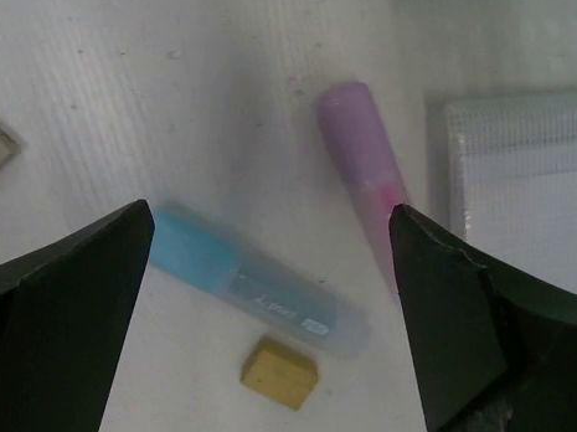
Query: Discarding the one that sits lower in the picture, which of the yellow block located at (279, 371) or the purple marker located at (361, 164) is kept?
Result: The purple marker.
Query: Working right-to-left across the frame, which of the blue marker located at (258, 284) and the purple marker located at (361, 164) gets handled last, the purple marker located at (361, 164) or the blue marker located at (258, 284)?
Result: The blue marker.
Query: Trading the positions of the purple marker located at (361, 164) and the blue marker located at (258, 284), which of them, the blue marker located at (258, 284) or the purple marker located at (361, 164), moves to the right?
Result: The blue marker.
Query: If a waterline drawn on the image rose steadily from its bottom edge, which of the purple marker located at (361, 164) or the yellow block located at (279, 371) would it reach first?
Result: The yellow block.
